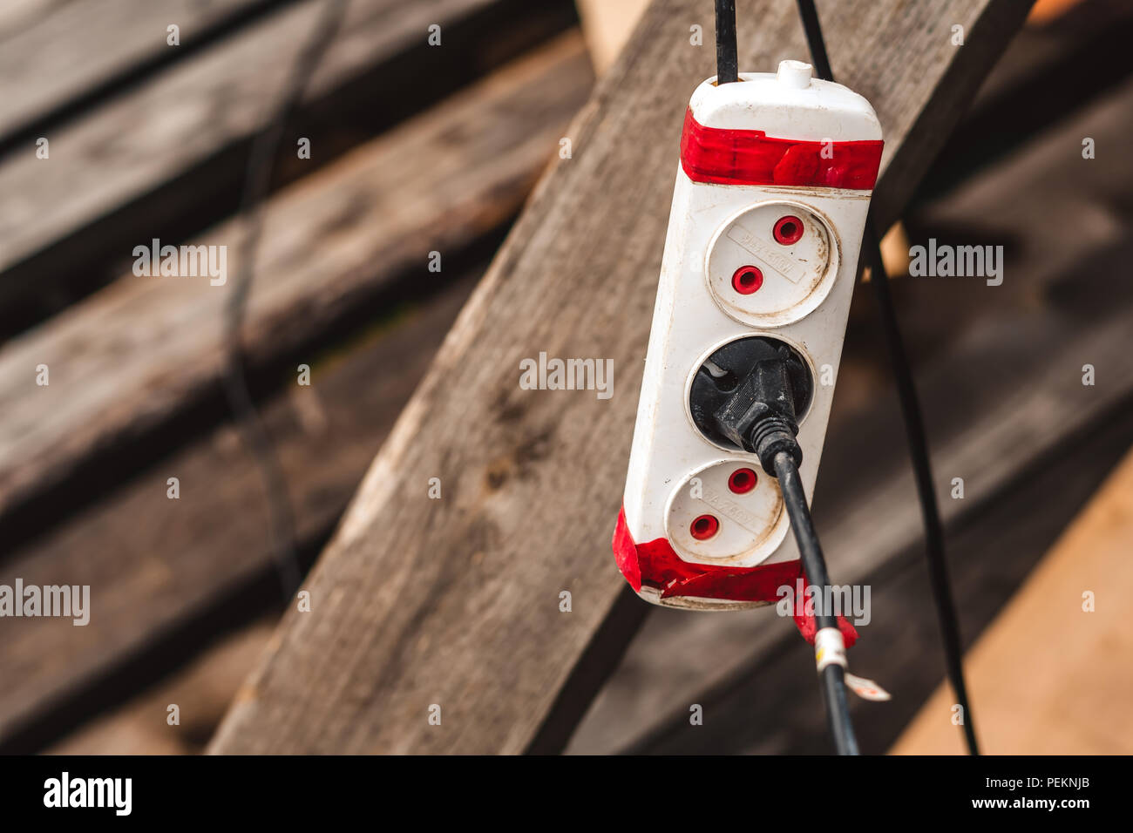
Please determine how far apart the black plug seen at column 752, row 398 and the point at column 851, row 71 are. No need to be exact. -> approx 15 cm
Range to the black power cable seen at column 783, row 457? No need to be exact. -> 34 cm from the camera.
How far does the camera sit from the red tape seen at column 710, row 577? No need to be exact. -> That's 39 cm.
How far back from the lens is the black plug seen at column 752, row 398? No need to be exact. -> The depth is 36 cm.
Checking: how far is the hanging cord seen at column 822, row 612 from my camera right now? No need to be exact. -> Maybe 31 cm.
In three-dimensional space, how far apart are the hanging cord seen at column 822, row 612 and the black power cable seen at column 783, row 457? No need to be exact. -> 5 cm or so.
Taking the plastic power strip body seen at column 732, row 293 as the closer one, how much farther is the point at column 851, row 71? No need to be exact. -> 7 cm.
